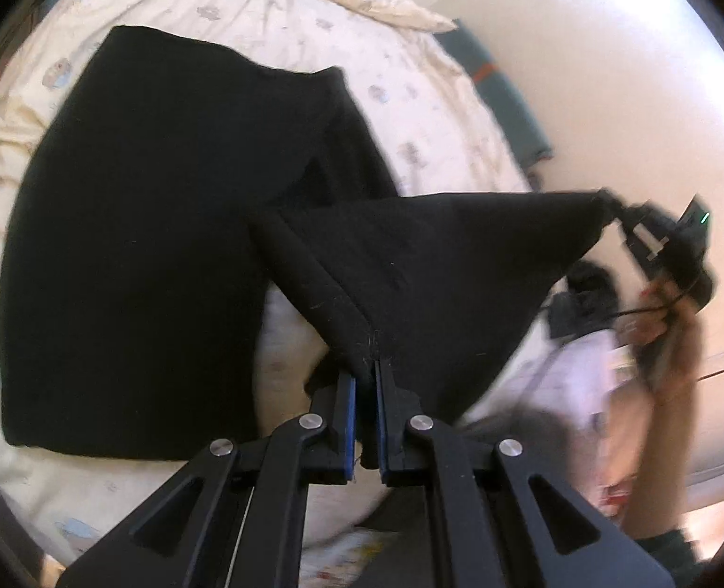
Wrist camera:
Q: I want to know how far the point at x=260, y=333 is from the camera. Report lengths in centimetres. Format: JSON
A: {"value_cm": 24.1}
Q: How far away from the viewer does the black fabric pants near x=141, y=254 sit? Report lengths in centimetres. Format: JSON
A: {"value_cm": 18.6}
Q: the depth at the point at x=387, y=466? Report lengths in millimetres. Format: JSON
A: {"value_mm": 67}
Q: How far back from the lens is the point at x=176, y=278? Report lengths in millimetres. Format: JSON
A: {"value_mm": 202}
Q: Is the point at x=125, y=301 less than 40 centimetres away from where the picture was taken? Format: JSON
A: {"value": true}
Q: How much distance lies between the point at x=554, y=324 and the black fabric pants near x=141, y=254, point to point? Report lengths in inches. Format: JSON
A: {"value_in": 34.1}
